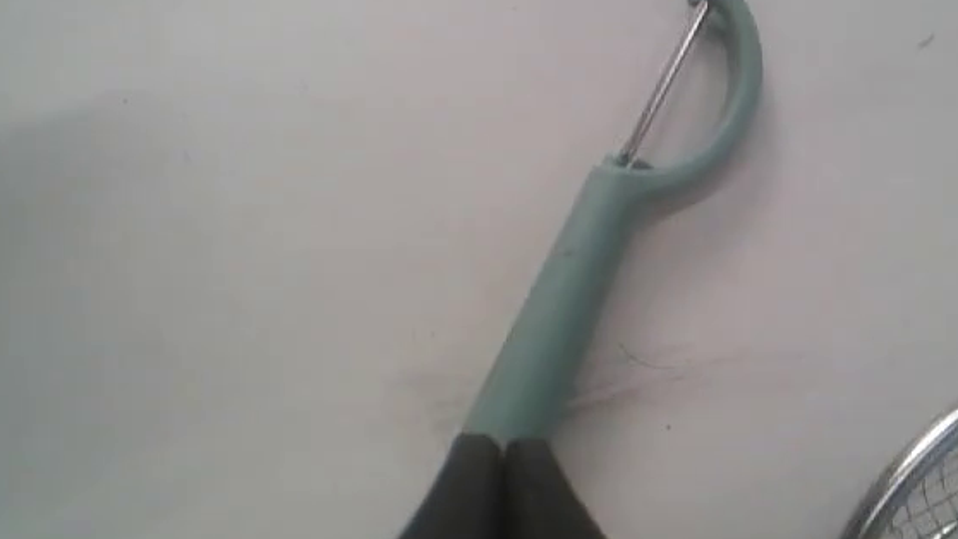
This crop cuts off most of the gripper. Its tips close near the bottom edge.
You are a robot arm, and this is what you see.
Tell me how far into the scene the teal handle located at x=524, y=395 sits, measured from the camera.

226 millimeters

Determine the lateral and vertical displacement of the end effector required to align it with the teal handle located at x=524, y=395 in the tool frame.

6 millimeters to the right and 35 millimeters down

